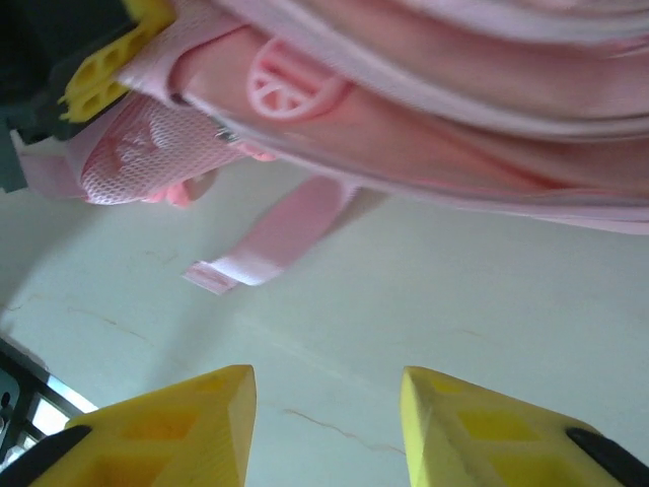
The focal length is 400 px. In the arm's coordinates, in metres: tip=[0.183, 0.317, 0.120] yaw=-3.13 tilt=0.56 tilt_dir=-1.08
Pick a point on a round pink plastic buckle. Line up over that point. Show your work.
Round pink plastic buckle: pixel (291, 86)
Going straight down, the gripper lands at: (386, 319)
Offset right in the picture ≈ -0.023 m
Offset up in the picture ≈ 0.090 m
Picture right, in the arm's axes = (cos(yaw), sin(yaw)) = (cos(-3.13), sin(-3.13)) = (-1.000, -0.012)
Picture up, in the arm's axes = (-sin(yaw), cos(yaw)) = (0.012, -1.000)
Move = offset right * picture right + offset up * picture up = -0.023 * (-1.000, -0.012) + 0.090 * (0.012, -1.000) = (0.024, -0.090) m
Target = tip + move = (0.183, 0.317) + (0.024, -0.090) = (0.207, 0.227) m
Distance to move = sqrt(0.024^2 + (-0.090)^2) = 0.093 m
Lined up before moving (within 0.02 m)? 0.093 >= 0.02, so no
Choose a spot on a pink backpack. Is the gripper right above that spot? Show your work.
Pink backpack: pixel (508, 106)
Going straight down, the gripper lands at: (386, 319)
Offset right in the picture ≈ 0.045 m
Offset up in the picture ≈ 0.074 m
Picture right, in the arm's axes = (cos(yaw), sin(yaw)) = (cos(-3.13), sin(-3.13)) = (-1.000, -0.012)
Picture up, in the arm's axes = (-sin(yaw), cos(yaw)) = (0.012, -1.000)
Move = offset right * picture right + offset up * picture up = 0.045 * (-1.000, -0.012) + 0.074 * (0.012, -1.000) = (-0.044, -0.075) m
Target = tip + move = (0.183, 0.317) + (-0.044, -0.075) = (0.139, 0.242) m
Distance to move = sqrt((-0.044)^2 + (-0.075)^2) = 0.087 m
Lined up (within 0.02 m)? 0.087 >= 0.02, so no
